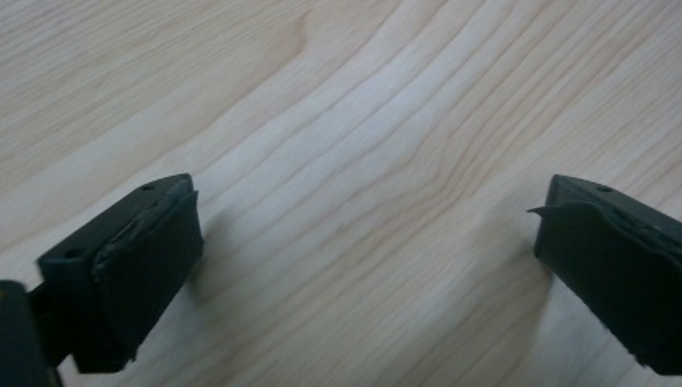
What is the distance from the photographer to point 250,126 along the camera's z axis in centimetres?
10.9

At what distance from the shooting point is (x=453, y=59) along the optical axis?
0.119m

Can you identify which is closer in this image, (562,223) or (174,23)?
(562,223)

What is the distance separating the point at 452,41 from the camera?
12.1 cm

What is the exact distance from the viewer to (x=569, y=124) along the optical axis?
11.0 cm

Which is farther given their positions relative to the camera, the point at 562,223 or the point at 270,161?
the point at 270,161

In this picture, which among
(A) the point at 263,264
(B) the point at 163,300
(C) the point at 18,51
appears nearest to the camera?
(B) the point at 163,300

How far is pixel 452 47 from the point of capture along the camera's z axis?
0.120 metres

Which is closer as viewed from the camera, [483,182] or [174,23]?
[483,182]

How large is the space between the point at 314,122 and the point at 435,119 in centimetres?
3.8

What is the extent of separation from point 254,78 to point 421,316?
8.8 centimetres

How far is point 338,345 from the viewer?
88 mm

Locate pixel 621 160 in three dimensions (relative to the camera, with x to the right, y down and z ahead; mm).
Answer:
(85, -10, 106)

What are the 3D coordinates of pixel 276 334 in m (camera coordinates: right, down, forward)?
(-0.016, 0.035, 0.088)

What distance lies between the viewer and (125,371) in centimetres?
8.5

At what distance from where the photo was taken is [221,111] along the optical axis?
111mm

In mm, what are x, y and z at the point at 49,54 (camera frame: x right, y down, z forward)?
(-99, -47, 118)

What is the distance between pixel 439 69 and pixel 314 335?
91 millimetres

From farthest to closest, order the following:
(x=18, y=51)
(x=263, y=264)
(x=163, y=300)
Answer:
(x=18, y=51), (x=263, y=264), (x=163, y=300)

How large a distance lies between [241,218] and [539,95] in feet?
0.334

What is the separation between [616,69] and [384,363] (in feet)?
0.399

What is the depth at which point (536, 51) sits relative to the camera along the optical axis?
0.120 m

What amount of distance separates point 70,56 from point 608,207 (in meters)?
0.160
